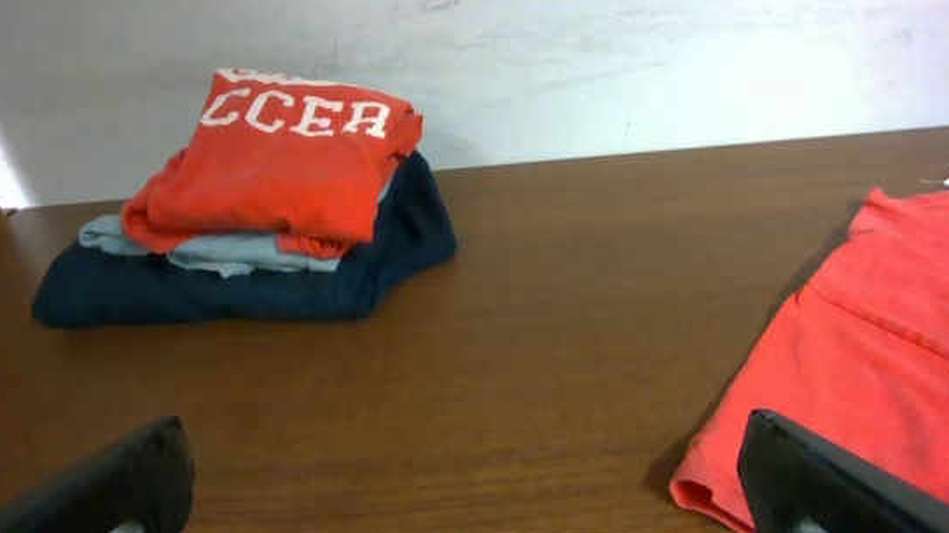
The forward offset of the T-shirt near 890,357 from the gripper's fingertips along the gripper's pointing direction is 19.4 centimeters.
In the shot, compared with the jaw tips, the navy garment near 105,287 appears higher.
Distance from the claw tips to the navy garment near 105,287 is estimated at 41.1 centimeters.
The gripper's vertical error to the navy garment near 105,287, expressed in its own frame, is 13.8 centimeters down.
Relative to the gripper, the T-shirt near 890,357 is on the right.
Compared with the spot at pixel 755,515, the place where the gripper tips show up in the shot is higher.
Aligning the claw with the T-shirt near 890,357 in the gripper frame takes 24.5 centimeters right and 13.2 centimeters down.
